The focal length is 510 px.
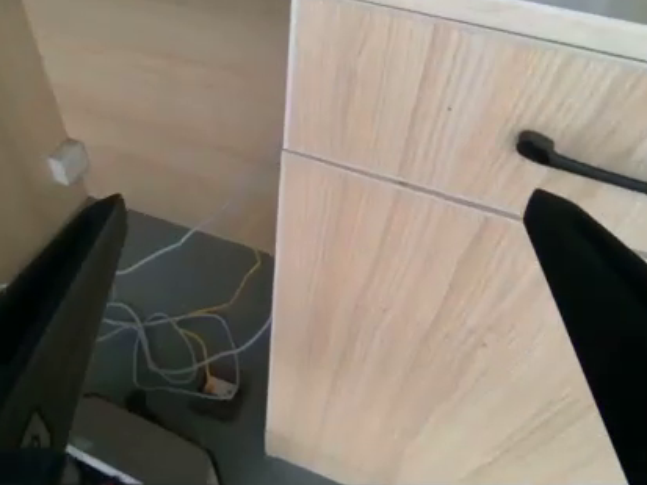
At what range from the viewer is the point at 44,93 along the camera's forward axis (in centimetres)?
116.7

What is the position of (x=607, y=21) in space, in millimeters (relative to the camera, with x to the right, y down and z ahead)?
(148, -116, 272)

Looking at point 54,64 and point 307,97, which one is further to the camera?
point 54,64

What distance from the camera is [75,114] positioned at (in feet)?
4.013

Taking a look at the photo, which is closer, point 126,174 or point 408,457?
point 408,457

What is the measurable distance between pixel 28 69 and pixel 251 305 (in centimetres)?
75.7

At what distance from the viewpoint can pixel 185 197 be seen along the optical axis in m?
1.342

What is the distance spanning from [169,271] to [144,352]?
0.751 feet

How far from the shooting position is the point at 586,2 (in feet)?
0.916

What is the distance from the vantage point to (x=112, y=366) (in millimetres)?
1189

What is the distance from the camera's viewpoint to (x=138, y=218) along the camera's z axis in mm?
1424

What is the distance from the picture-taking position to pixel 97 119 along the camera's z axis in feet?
3.983

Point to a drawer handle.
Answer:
(628, 180)

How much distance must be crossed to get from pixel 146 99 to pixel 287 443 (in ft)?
2.571

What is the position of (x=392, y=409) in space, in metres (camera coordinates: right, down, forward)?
(0.086, 0.211, 0.657)

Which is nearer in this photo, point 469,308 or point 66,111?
point 469,308

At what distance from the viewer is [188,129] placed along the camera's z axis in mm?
1144

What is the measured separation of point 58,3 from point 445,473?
1.113 m
